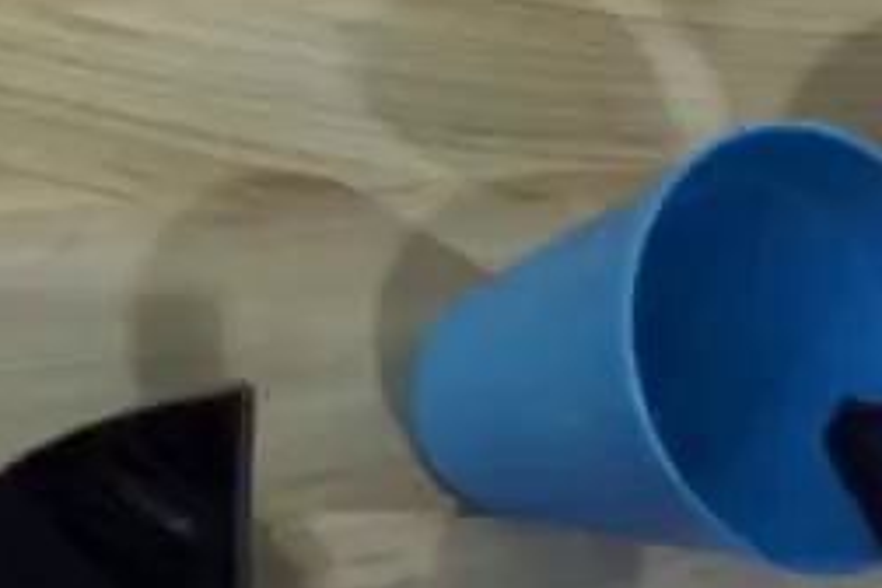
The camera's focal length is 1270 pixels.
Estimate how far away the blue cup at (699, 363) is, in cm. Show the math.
Physical span ≈ 6.8 cm
Endpoints: (606, 211), (827, 572)
Apparent span = √((827 − 606)² + (572 − 211)²) = 423 px
Distance from the camera = focal length × physical span ÷ apparent span = 1270 × 6.8 ÷ 423 = 20.4 cm
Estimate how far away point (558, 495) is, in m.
0.24
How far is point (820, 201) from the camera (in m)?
0.24
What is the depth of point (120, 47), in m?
0.29
